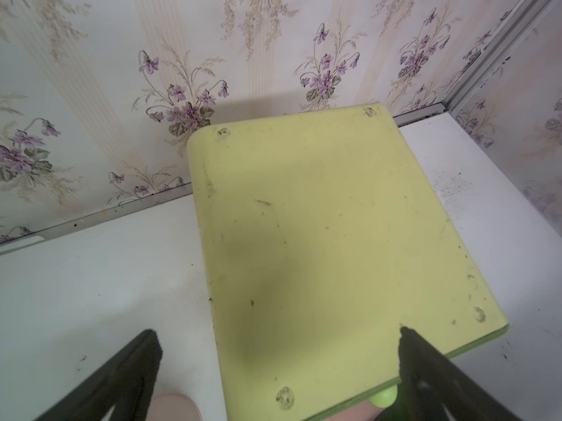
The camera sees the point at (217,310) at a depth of 5.7 inches.
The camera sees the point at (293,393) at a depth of 5.0 inches.
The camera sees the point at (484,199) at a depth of 19.3 inches.
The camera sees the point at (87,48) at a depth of 8.6 inches.
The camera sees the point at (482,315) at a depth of 6.1 inches.
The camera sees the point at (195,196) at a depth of 6.8 inches.
